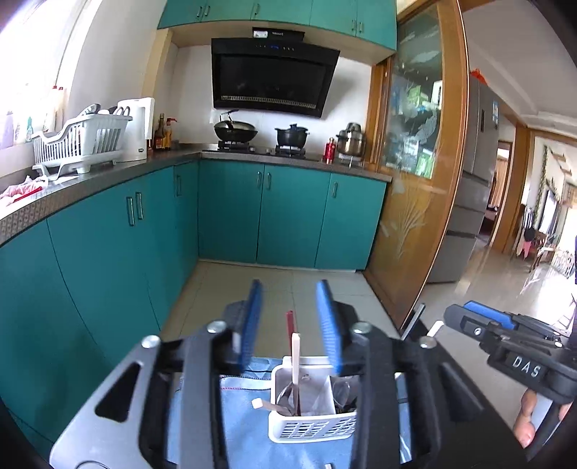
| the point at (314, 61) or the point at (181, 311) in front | point at (181, 311) |
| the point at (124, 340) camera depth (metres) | 0.5 |
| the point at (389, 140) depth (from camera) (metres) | 1.5 |
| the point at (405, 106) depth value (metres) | 1.2 |
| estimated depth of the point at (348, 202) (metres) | 1.5 |
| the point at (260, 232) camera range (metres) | 1.5 |
